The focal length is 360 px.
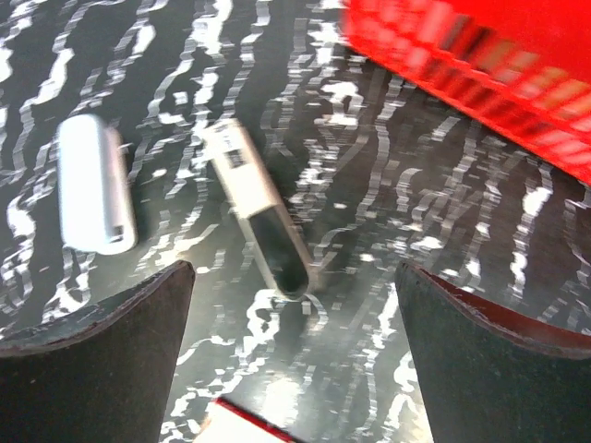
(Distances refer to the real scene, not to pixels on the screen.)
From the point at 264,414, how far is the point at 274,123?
242 mm

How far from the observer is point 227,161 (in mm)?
266

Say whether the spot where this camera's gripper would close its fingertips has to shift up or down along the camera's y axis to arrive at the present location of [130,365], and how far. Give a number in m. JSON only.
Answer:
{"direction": "down", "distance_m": 0.017}

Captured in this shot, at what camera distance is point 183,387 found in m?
0.291

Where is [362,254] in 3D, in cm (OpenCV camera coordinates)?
(5.3, 2.4, 30.3)

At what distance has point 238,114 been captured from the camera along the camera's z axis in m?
0.312

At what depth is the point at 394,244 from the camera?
30.5 centimetres

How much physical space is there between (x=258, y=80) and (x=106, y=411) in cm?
28.8

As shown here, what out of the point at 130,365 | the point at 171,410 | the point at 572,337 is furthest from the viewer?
the point at 171,410

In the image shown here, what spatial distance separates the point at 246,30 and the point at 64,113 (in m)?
0.174

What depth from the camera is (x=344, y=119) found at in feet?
1.029

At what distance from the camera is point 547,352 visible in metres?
0.060

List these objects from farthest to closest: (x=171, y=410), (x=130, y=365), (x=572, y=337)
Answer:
(x=171, y=410) → (x=130, y=365) → (x=572, y=337)

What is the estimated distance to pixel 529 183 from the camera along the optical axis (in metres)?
0.311

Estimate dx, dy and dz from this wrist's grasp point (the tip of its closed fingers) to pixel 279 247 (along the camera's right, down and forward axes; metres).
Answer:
(-0.012, -0.004, 0.099)

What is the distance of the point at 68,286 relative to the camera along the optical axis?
0.296 m

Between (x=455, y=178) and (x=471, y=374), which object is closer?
(x=471, y=374)

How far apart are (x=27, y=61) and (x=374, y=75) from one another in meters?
0.304

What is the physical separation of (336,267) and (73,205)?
20.3cm

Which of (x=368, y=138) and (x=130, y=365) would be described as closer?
(x=130, y=365)

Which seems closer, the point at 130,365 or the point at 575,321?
the point at 130,365

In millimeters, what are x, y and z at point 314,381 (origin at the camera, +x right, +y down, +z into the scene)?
(12, 127, 293)

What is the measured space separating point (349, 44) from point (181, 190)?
7.54 inches

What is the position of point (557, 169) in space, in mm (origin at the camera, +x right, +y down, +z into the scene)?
(225, -49, 312)

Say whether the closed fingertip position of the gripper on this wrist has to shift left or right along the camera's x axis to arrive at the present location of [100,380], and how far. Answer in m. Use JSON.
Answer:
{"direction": "left", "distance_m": 0.043}

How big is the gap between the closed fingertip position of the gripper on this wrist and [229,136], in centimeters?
16.0

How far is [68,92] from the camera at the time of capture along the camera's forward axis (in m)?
0.311
